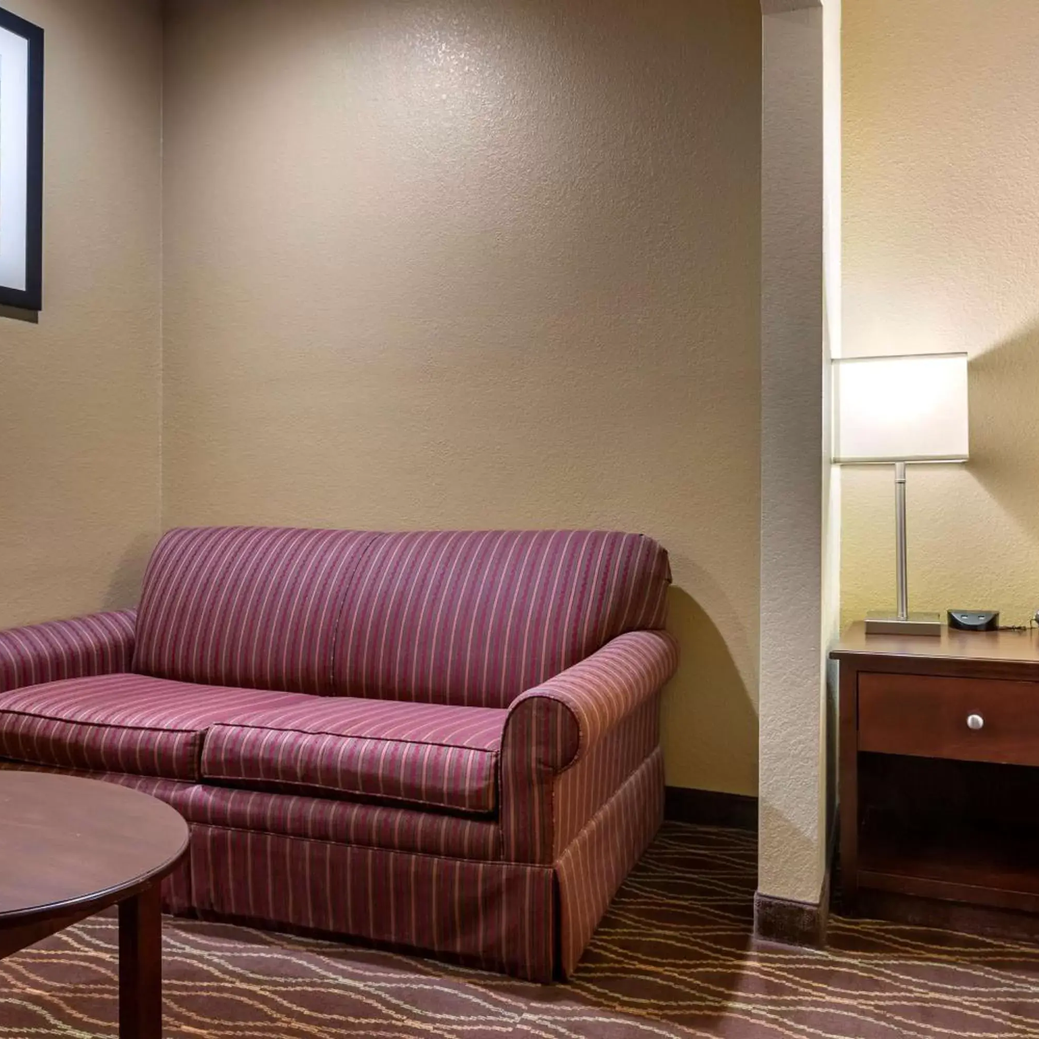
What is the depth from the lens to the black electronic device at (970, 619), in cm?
253.3
